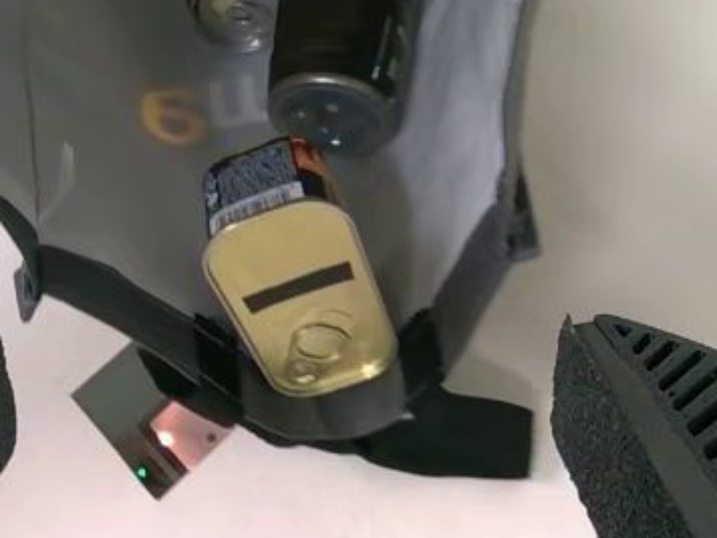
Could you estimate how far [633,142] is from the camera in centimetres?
38.4

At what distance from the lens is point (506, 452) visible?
1.035 ft

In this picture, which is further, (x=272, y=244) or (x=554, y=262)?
(x=554, y=262)

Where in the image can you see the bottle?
(347, 11)

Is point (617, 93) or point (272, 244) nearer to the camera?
point (272, 244)

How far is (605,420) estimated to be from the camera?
0.096 m

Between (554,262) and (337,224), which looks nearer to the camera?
(337,224)

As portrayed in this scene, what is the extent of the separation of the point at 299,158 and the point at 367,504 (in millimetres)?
144

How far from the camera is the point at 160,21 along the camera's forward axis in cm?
43.5

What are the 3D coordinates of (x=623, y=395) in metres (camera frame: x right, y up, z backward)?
(0.031, -0.015, -0.094)

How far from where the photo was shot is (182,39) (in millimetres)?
431

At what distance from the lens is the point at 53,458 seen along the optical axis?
35.4 centimetres

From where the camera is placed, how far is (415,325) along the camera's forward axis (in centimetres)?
32.0

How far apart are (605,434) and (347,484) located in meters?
0.246

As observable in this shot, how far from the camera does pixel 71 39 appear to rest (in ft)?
1.268

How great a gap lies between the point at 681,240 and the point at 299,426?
189 mm

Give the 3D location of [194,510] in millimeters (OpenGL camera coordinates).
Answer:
(-70, -103, -333)

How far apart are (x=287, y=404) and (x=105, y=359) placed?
0.101 m
